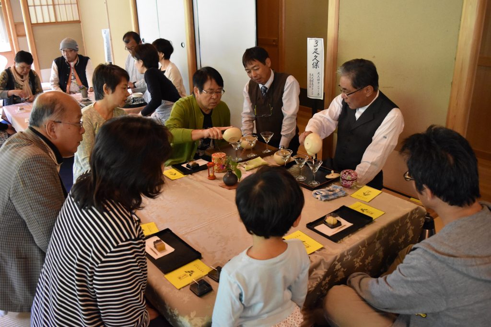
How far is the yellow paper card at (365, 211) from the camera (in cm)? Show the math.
Opposite edges: (352, 204), (380, 216)
Real size: about 14.6 cm
Apparent size = sqrt((380 - 352)^2 + (216 - 204)^2) = 30 px
Focal length: about 370 px
Depth = focal length * real size / apparent size = 370 * 14.6 / 30 = 180.1 cm
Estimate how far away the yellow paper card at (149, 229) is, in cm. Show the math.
Opposite edges: (142, 230), (156, 225)
Real size: about 6.5 cm
Apparent size = sqrt((156 - 142)^2 + (230 - 225)^2) = 15 px
Depth = focal length * real size / apparent size = 370 * 6.5 / 15 = 160.3 cm
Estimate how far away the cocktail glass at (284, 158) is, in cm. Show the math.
Opposite edges: (283, 148), (283, 165)
Real size: about 9.8 cm
Apparent size = 165 - 148 = 17 px
Depth = focal length * real size / apparent size = 370 * 9.8 / 17 = 213.3 cm
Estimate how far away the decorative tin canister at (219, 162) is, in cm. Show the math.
Opposite edges: (218, 152), (218, 172)
Real size: about 12.3 cm
Apparent size = 172 - 152 = 20 px
Depth = focal length * real size / apparent size = 370 * 12.3 / 20 = 227.6 cm
